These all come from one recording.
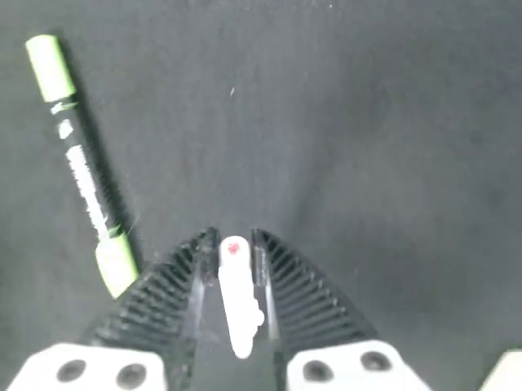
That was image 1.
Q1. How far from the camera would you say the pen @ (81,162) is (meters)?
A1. The distance from the camera to the pen @ (81,162) comes out to 0.186 metres.

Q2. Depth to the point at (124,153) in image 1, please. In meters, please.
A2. The point at (124,153) in image 1 sits 0.189 metres from the camera.

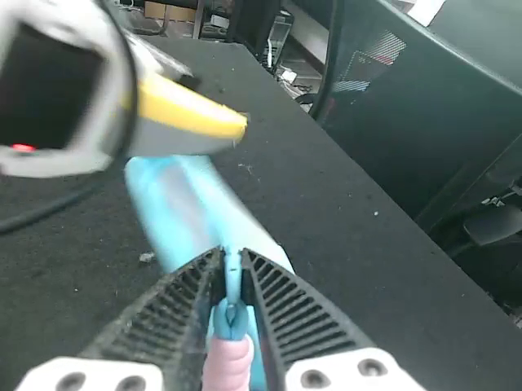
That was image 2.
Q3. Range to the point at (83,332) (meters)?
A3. From where the picture was taken, the point at (83,332) is about 0.270 metres away.

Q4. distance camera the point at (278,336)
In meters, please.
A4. Along the camera's viewing axis, the point at (278,336) is 0.089 metres out.

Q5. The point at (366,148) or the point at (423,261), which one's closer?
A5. Between the point at (423,261) and the point at (366,148), the lens is nearest to the point at (423,261).

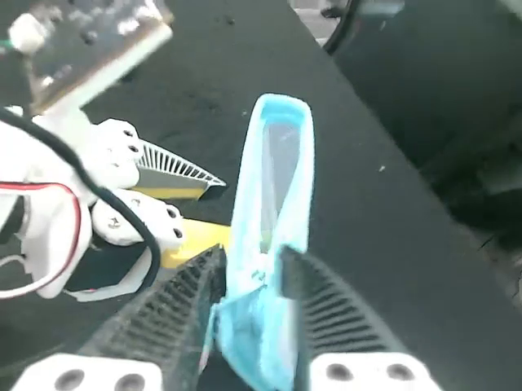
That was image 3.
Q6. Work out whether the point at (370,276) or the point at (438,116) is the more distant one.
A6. As for the point at (370,276) and the point at (438,116), the farther away is the point at (438,116).

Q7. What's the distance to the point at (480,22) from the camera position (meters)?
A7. The distance from the camera to the point at (480,22) comes out to 0.555 metres.

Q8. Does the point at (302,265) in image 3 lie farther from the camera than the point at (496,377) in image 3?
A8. Nope.

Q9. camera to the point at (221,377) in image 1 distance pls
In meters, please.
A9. Along the camera's viewing axis, the point at (221,377) in image 1 is 0.250 metres out.

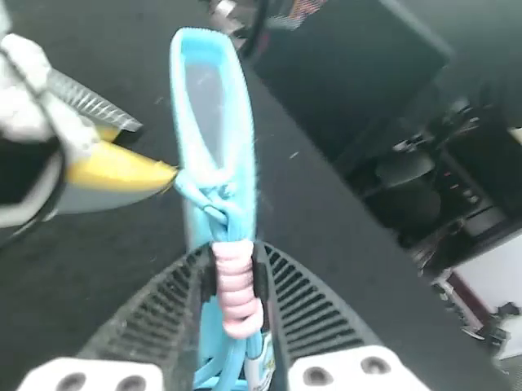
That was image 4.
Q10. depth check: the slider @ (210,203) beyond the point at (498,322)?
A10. Nope.

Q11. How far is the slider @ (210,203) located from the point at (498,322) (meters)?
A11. In the real scene, the slider @ (210,203) and the point at (498,322) are separated by 1.721 metres, point to point.

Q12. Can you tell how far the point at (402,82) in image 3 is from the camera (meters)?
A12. Along the camera's viewing axis, the point at (402,82) in image 3 is 0.694 metres out.

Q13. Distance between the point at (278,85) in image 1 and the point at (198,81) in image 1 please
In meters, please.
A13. Measured in 3D, the distance from the point at (278,85) in image 1 to the point at (198,81) in image 1 is 0.038 metres.

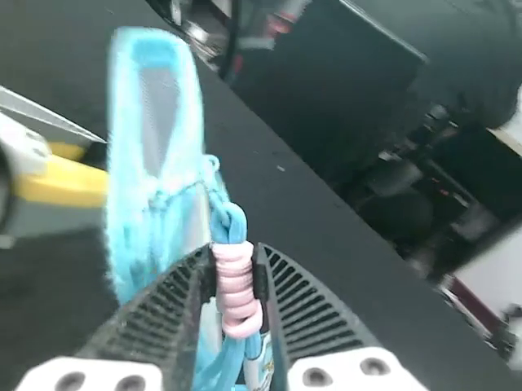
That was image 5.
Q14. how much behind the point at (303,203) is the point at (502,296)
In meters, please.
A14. Taking the point at (303,203) as the reference, the point at (502,296) is farther away by 1.136 metres.

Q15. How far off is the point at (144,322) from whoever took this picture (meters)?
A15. In this image, the depth of the point at (144,322) is roughly 0.091 metres.

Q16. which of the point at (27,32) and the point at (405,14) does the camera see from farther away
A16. Between the point at (27,32) and the point at (405,14), the object deeper in the scene is the point at (405,14).

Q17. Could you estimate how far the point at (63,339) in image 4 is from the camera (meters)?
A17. In camera coordinates, the point at (63,339) in image 4 has a depth of 0.255 metres.

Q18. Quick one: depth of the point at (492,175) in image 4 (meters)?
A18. The z-distance from the camera to the point at (492,175) in image 4 is 1.370 metres.

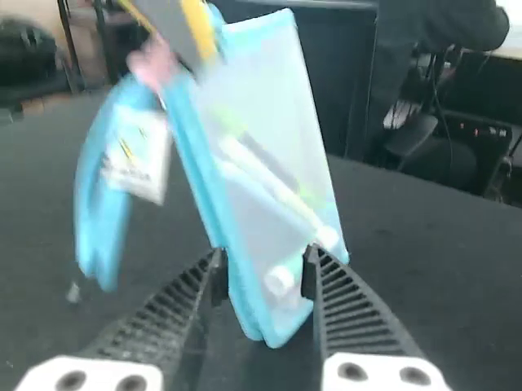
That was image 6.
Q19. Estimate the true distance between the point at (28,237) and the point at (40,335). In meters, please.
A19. distance from the point at (28,237) to the point at (40,335) is roughly 0.118 metres

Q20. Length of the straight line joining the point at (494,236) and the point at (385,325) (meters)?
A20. As the crow flies, the point at (494,236) to the point at (385,325) is 0.324 metres.

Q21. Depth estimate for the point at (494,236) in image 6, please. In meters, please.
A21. Measured from the camera, the point at (494,236) in image 6 is 0.350 metres away.

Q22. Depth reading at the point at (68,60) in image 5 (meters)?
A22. The estimated depth of the point at (68,60) in image 5 from the camera is 0.432 metres.

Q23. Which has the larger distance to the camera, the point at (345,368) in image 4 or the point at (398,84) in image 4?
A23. Of the point at (345,368) in image 4 and the point at (398,84) in image 4, the camera is farther from the point at (398,84) in image 4.

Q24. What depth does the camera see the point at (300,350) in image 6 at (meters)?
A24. The point at (300,350) in image 6 appears at a camera distance of 0.261 metres.

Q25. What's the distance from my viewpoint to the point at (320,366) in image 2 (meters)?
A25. The point at (320,366) in image 2 lies at roughly 0.076 metres from the camera.

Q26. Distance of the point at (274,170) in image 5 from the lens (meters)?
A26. The distance between the lens and the point at (274,170) in image 5 is 0.468 metres.

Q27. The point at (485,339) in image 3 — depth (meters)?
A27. The range from the camera to the point at (485,339) in image 3 is 0.385 metres.

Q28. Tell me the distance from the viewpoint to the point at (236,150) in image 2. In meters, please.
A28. The z-distance from the camera to the point at (236,150) in image 2 is 0.473 metres.

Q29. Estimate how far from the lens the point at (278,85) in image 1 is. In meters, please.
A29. The photo places the point at (278,85) in image 1 at a depth of 0.173 metres.

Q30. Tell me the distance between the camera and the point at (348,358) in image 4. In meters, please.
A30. Along the camera's viewing axis, the point at (348,358) in image 4 is 0.078 metres out.

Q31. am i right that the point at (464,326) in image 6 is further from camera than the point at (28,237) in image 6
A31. Nope.

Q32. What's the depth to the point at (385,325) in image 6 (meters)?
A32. The camera sees the point at (385,325) in image 6 at a depth of 0.091 metres.

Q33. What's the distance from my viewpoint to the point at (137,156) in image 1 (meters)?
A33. From the lens, the point at (137,156) in image 1 is about 0.189 metres away.

